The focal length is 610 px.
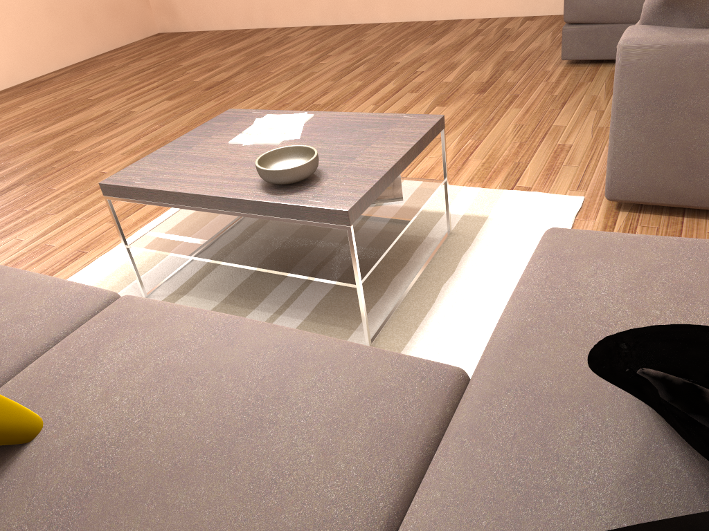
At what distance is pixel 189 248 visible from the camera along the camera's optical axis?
8.02 feet

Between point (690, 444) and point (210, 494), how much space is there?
75 centimetres

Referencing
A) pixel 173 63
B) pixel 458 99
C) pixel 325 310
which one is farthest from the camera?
pixel 173 63

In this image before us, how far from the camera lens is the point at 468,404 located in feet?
3.78

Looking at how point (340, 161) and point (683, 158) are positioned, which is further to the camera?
point (683, 158)

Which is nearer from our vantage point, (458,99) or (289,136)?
(289,136)

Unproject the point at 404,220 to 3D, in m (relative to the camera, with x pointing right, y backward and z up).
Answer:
(0.20, -2.40, 0.18)

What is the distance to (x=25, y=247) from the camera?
10.8ft

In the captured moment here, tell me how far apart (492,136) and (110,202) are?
2278 millimetres

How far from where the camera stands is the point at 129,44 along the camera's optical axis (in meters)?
8.23

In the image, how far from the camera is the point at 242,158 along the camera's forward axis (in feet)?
7.87

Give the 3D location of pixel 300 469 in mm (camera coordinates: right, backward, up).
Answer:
(-93, -1056, -352)

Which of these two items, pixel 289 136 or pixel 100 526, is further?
pixel 289 136

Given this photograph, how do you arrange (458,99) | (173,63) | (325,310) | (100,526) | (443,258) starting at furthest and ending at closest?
(173,63) > (458,99) > (443,258) > (325,310) > (100,526)

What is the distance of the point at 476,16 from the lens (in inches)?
260

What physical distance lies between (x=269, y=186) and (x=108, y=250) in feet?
4.60

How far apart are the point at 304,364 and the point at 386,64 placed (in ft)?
15.3

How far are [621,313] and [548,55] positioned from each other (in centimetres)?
430

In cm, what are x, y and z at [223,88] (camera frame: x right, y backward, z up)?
(-119, -559, 162)

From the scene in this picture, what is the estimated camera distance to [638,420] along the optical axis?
3.36 ft

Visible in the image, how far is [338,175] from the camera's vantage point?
212cm

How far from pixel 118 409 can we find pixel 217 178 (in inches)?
47.3

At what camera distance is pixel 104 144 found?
464 centimetres
